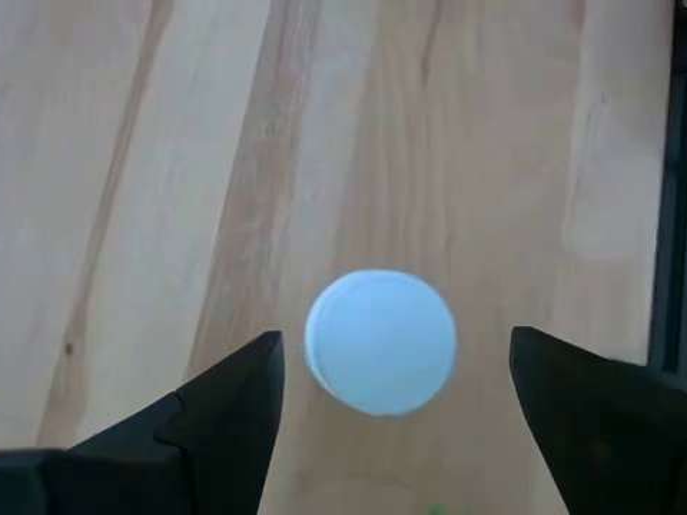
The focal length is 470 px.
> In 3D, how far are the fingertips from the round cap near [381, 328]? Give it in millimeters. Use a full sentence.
The distance separating the round cap near [381, 328] from the fingertips is 5 millimeters.
